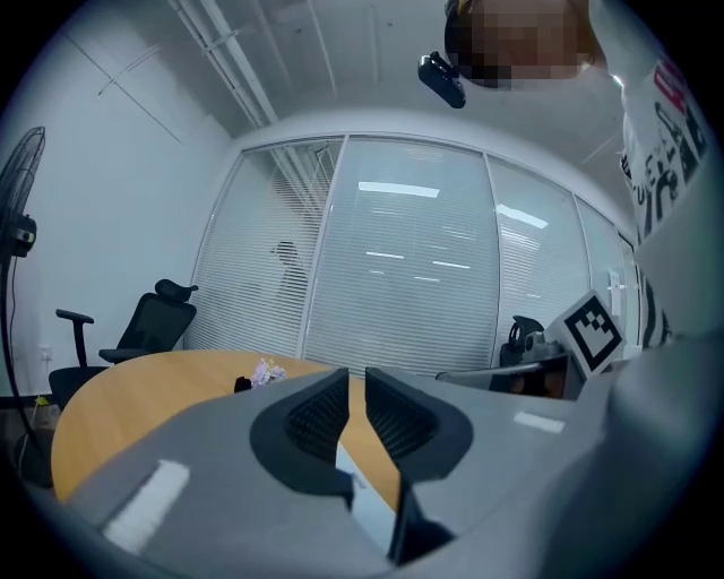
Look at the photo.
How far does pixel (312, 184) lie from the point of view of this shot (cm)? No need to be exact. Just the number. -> 110
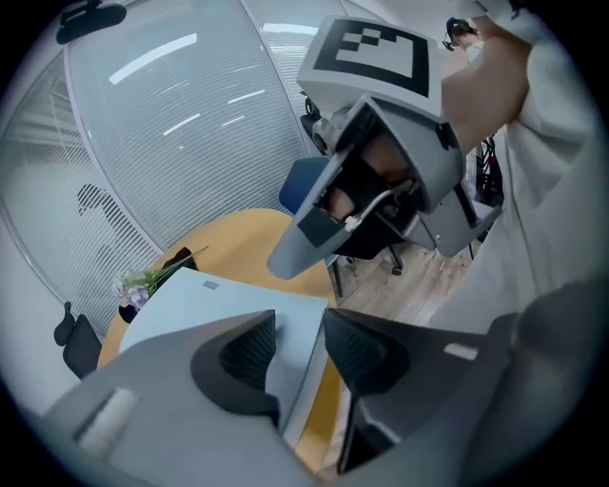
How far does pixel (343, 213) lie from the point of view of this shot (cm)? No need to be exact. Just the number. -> 10
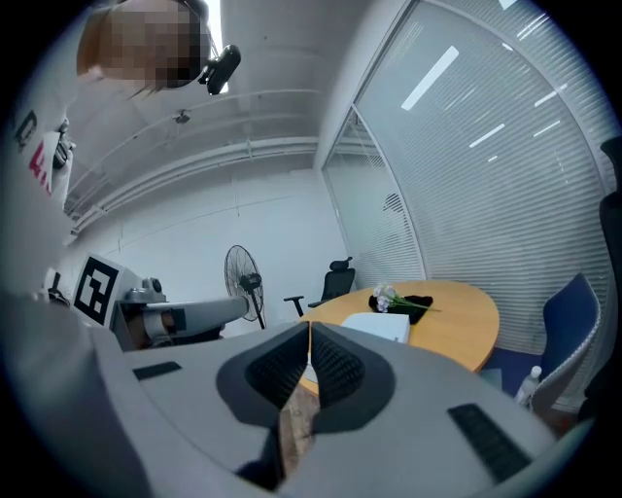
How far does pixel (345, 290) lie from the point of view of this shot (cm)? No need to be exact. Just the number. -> 150
